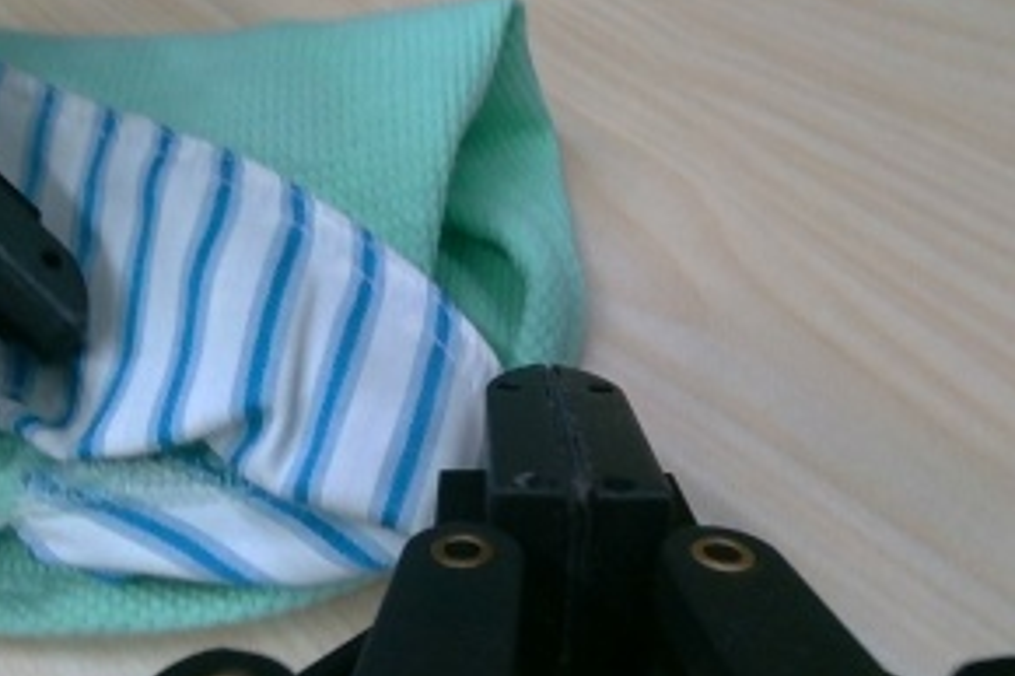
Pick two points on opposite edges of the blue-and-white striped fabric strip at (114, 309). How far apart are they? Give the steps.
True span: about 8.0 cm
Edge pixels: (110, 574), (118, 115)
Span in pixels = sqrt((118 - 110)^2 + (574 - 115)^2) = 459 px
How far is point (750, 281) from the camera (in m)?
0.159
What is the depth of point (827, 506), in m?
0.134
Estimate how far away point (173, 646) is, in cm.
12.8
